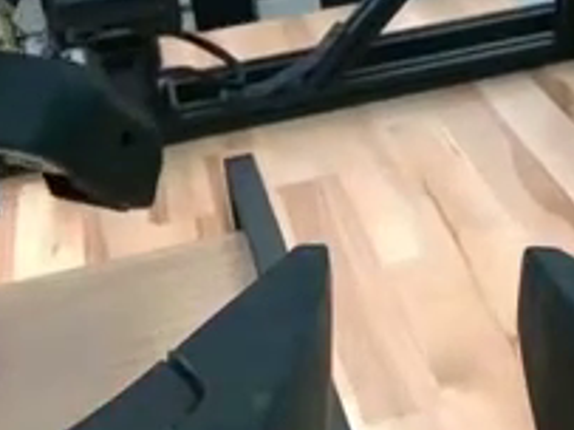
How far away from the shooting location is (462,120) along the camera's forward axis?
0.687m

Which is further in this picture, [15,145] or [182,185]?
[182,185]

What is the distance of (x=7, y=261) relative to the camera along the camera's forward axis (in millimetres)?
604

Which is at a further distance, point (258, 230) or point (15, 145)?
point (258, 230)

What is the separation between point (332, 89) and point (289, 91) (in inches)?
1.37

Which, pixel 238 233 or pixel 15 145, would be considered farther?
pixel 238 233

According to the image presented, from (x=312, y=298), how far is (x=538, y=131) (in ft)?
1.987

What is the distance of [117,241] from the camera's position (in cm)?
60.8

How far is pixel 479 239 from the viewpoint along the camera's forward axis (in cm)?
57.4

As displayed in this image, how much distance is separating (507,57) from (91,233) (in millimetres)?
355

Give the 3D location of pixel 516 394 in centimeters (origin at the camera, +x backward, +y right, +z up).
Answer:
(-47.2, 11.8, -9.1)

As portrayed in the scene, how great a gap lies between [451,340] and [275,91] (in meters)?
0.275

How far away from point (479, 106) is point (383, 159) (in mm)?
101

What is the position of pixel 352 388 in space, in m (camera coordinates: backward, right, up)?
(-0.488, 0.035, -0.090)

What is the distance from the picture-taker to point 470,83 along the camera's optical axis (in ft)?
2.390

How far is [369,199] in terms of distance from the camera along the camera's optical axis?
62.0 centimetres

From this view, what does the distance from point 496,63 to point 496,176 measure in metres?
0.145

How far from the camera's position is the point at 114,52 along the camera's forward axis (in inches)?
25.45

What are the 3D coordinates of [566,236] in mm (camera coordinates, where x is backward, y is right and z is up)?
(-565, 175, -13)

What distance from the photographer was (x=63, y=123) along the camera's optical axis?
22.9 centimetres

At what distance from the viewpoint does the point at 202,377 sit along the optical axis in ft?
0.244
